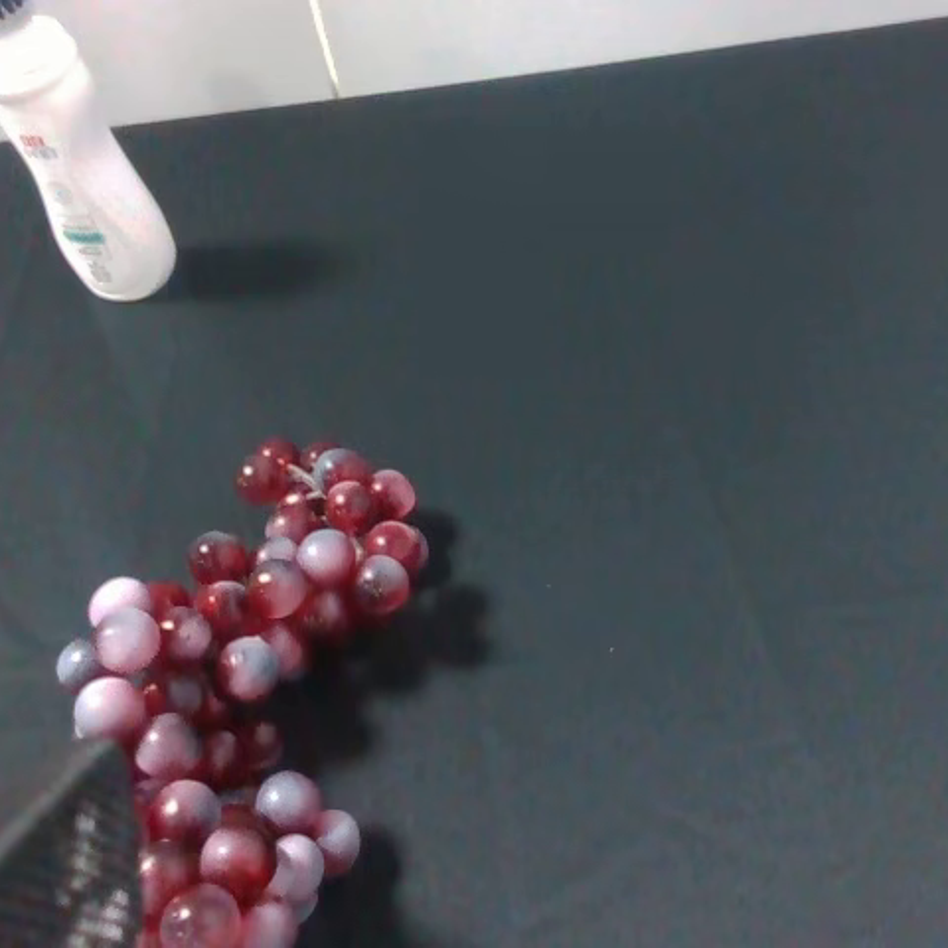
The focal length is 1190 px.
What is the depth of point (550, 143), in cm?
64.7
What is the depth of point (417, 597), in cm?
45.4
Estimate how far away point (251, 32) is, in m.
0.657
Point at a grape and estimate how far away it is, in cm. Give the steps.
Location: (239, 690)
Opposite edges: (248, 636), (248, 702)
Apparent span = 702 - 636 = 66 px
Physical span ≈ 2.0 cm
Depth = focal length · physical span / apparent span = 1190 · 2.0 / 66 = 36.1 cm
